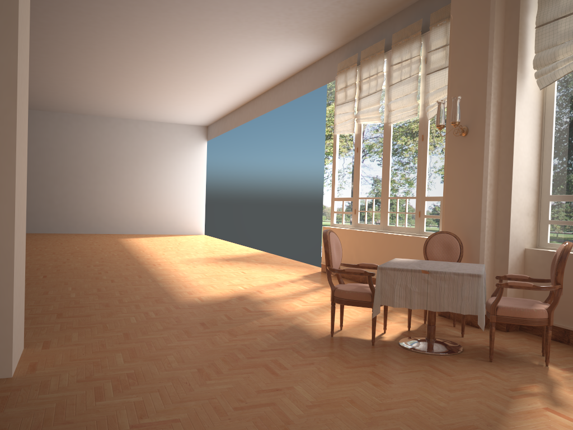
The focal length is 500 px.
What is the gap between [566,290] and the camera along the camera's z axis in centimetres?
435

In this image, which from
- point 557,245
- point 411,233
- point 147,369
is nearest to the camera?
point 147,369

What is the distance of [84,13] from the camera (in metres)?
7.66

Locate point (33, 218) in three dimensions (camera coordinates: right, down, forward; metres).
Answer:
(-8.25, -0.10, 16.21)

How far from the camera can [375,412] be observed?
275 centimetres

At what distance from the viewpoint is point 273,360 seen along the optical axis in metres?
3.62

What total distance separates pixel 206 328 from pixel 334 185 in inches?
189

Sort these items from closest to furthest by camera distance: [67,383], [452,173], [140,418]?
[140,418] < [67,383] < [452,173]

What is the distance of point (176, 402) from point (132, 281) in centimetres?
446

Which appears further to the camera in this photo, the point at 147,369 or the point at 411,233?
the point at 411,233

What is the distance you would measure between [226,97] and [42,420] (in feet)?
38.1

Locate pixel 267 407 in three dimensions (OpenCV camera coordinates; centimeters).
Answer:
(-10, 104, 277)

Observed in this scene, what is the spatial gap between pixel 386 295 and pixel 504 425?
4.58 feet

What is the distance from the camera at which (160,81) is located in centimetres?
1176

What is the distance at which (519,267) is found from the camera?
15.6 feet

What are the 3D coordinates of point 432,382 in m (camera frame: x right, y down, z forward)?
(0.96, 1.06, 3.26)

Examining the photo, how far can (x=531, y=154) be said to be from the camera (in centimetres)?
476

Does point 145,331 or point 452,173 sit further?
point 452,173

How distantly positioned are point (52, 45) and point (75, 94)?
4.45 meters

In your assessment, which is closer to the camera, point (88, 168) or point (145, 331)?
point (145, 331)

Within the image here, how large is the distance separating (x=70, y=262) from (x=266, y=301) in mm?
4799

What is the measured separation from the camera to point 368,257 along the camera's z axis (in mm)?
7369

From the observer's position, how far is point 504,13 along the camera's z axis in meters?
4.80
